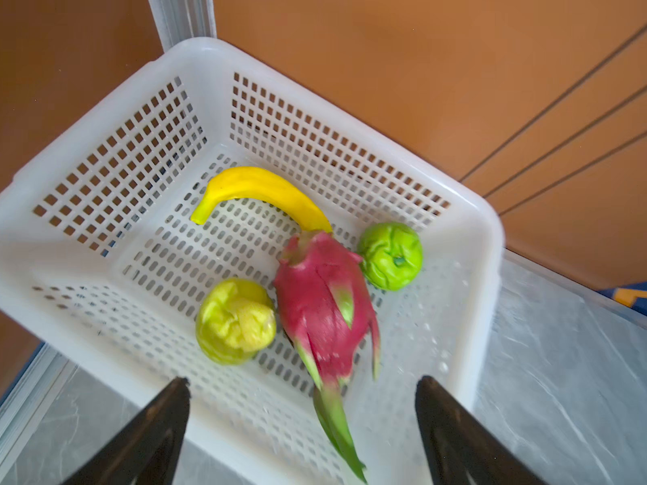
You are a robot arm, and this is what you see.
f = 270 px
<question>Which way could the green fruit seen at <390, 249> slide in the image and risk hitting the banana, left or right?</question>
<answer>left</answer>
<question>Which side of the banana, right or left in the camera view, faces away from the green fruit seen at <390, 249>?</question>
<answer>left</answer>
